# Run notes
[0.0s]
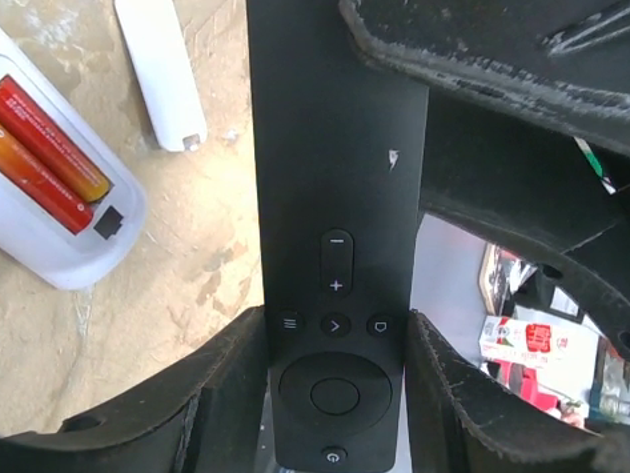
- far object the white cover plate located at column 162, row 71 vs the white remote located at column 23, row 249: The white cover plate
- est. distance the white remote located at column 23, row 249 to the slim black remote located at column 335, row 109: 11 cm
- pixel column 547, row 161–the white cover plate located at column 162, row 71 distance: 15 cm
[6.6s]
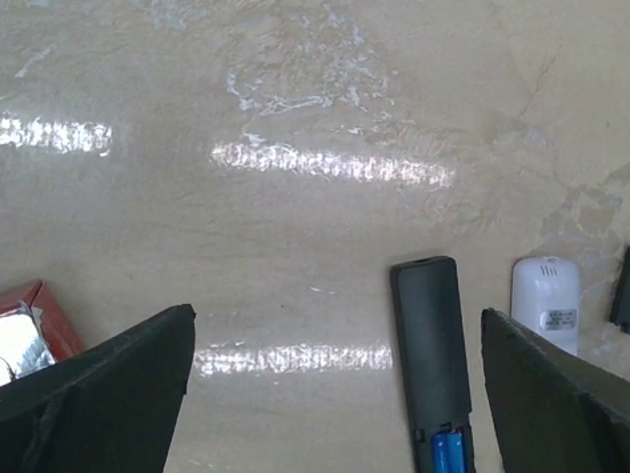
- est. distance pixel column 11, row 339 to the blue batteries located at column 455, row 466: 24 cm
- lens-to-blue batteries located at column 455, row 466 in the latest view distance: 30 cm
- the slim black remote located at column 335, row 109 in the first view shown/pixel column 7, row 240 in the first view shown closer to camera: The slim black remote located at column 335, row 109 in the first view shown
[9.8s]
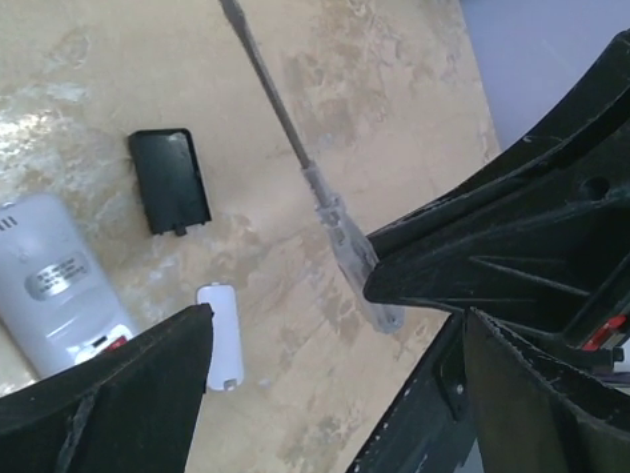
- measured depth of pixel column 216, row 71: 34 cm
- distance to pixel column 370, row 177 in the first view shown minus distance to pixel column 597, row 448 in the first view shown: 8 cm
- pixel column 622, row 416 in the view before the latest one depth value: 7 cm
